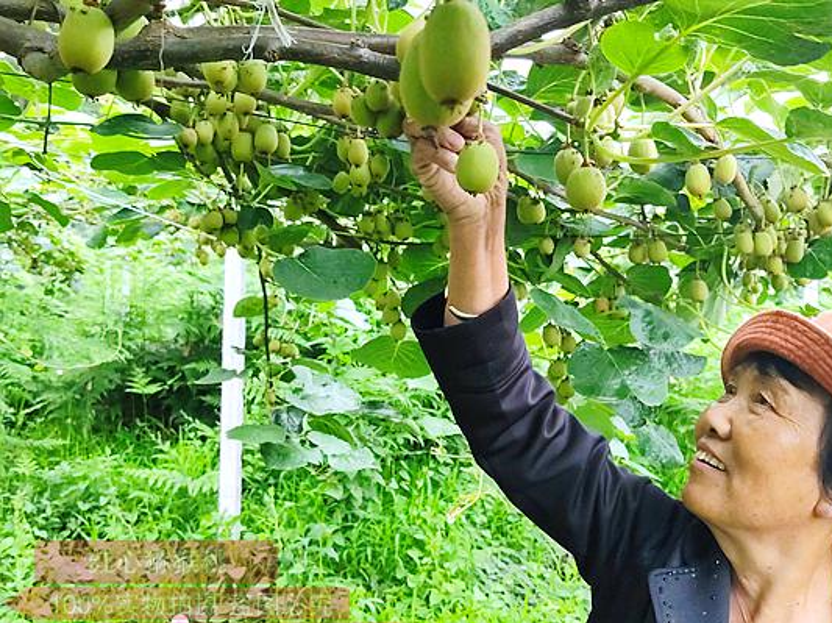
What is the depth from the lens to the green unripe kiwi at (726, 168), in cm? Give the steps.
Edges: (726, 155), (726, 185)
True size parallel to the image plane ≈ 3.2 cm
Size in pixels = 185 − 155 = 30 px
Focal length ≈ 1050 px
Depth = focal length × true size ÷ size in pixels = 1050 × 3.2 ÷ 30 = 112.0 cm
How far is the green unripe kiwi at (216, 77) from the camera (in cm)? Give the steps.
Edges: (200, 69), (237, 69)
True size parallel to the image plane ≈ 3.4 cm
Size in pixels = 237 − 200 = 37 px
Depth = focal length × true size ÷ size in pixels = 1050 × 3.4 ÷ 37 = 96.5 cm
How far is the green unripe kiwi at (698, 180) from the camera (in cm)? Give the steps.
Edges: (698, 163), (698, 198)
True size parallel to the image plane ≈ 3.7 cm
Size in pixels = 198 − 163 = 35 px
Depth = focal length × true size ÷ size in pixels = 1050 × 3.7 ÷ 35 = 111.0 cm
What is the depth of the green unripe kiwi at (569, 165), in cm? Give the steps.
Edges: (579, 152), (556, 178)
True size parallel to the image plane ≈ 3.0 cm
Size in pixels = √((579 − 556)² + (178 − 152)²) = 35 px
Depth = focal length × true size ÷ size in pixels = 1050 × 3.0 ÷ 35 = 90.0 cm
